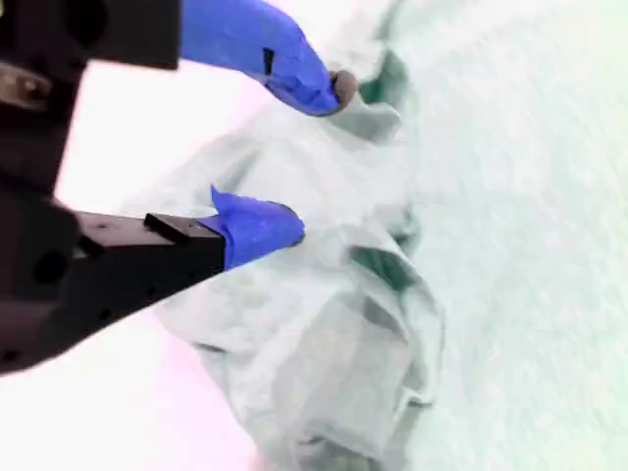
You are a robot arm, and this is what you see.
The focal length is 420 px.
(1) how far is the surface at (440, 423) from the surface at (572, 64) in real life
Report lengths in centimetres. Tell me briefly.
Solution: Estimated: 13.8cm.
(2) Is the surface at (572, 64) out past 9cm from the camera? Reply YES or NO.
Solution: YES
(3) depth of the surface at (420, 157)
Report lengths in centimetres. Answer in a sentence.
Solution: The surface at (420, 157) sits about 17.1cm away.
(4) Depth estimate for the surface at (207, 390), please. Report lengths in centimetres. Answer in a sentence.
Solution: The camera is 20.4cm from the surface at (207, 390).
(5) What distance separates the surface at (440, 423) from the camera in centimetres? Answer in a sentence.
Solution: It's roughly 13.5cm from the lens.
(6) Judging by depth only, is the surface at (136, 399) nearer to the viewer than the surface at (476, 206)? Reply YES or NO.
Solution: NO
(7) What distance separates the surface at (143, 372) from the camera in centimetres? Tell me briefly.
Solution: Maybe 23.9cm.
